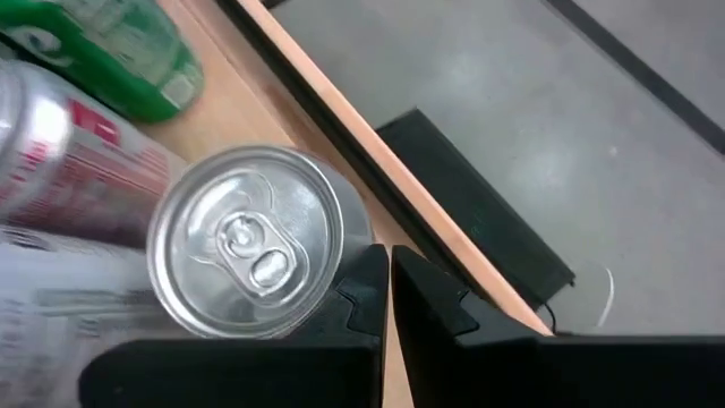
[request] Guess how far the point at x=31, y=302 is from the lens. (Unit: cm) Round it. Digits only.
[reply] 8
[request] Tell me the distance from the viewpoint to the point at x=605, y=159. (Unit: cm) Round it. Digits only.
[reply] 122
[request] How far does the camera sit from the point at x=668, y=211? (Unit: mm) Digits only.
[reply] 1156
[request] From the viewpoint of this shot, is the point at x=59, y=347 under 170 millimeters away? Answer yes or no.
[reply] Yes
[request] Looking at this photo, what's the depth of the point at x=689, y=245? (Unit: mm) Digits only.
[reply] 1124
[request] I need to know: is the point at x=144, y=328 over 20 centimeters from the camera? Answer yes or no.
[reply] No
